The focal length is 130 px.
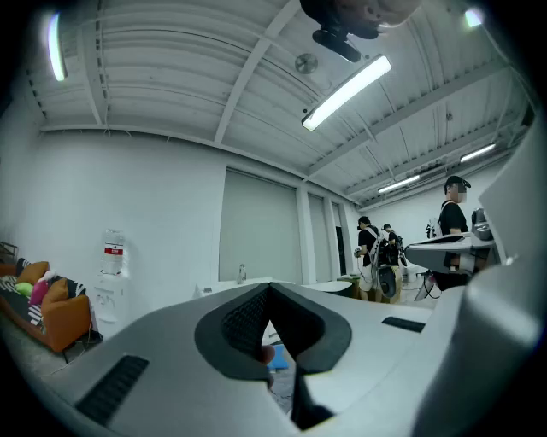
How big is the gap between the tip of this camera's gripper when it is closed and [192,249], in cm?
157.0

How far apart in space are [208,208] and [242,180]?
2.659ft

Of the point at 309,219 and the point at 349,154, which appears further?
the point at 309,219

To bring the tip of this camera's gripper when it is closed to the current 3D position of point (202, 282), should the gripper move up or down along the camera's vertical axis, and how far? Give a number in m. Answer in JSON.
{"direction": "down", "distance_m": 0.678}

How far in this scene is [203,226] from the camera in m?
1.485

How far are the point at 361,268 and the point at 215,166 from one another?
2.682 meters

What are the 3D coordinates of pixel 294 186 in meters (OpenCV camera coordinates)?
(0.499, -0.715, 2.728)

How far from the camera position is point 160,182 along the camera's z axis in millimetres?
1271

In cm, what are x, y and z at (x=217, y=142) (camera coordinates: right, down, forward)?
(-77.0, -110.7, 160.4)

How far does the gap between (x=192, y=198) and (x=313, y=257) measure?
2276mm

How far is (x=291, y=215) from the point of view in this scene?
8.422ft

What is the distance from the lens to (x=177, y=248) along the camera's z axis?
1.246m

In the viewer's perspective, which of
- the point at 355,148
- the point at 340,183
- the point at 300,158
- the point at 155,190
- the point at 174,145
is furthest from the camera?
the point at 340,183

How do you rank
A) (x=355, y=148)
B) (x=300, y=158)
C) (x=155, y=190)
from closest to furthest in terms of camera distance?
(x=155, y=190)
(x=355, y=148)
(x=300, y=158)

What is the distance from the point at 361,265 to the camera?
1650mm

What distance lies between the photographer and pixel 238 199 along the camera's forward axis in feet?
6.506

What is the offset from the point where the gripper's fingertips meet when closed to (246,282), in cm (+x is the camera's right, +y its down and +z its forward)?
(-32.0, 74.9, 139.7)

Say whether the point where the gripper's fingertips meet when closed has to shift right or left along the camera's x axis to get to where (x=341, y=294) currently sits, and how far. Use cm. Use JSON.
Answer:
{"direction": "right", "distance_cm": 103.5}

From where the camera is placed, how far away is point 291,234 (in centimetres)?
244.5

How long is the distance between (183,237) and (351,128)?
2842 mm

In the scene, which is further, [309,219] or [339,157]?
[309,219]

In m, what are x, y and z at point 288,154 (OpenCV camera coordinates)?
(0.310, -1.182, 2.203)

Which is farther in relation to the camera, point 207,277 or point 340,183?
point 340,183

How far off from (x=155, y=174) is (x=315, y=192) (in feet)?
10.312

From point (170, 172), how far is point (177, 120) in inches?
30.09

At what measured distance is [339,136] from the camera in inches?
69.62

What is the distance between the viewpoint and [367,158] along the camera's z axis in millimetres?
2212
